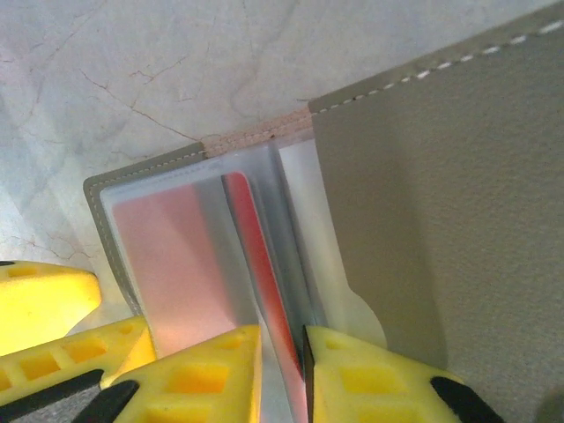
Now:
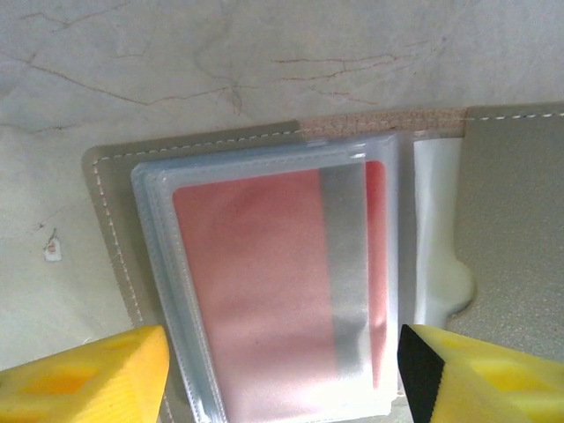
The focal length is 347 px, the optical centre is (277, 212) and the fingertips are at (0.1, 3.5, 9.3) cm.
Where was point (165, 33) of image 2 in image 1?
[210, 79]
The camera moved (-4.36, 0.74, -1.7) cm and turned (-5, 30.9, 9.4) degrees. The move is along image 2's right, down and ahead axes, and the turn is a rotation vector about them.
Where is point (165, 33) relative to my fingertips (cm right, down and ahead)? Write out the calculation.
Match in image 1: (210, 79)
Lens distortion: small
With the camera's turn undone = (210, 79) rotated by (5, -30.9, -9.4) degrees = (-81, 25)
Disparity in x = -81 - 165 = -246 px
Pixels from centre = -81 - 277 = -358 px
Depth = (focal length * move right - pixels from centre * move ahead) / disparity = (347 * (-4.36) - (-358) * (-1.7)) / (-246) = (-1512.92 - 608.6) / (-246) = -2121.52 / (-246) = 8.6 cm
Right of the camera = (x - centre x) * depth / focal length = (165 - 277) * 8.6 / 347 = -2.8 cm
Down from the camera = (y - centre y) * depth / focal length = (33 - 212) * 8.6 / 347 = -4.4 cm
Offset = (right, down, depth) - fingertips = (-2.8, -4.4, 8.6) - (0.1, 3.5, 9.3) = (-2.9, -7.9, -0.7) cm
Would the fingertips close on that exact spot? no
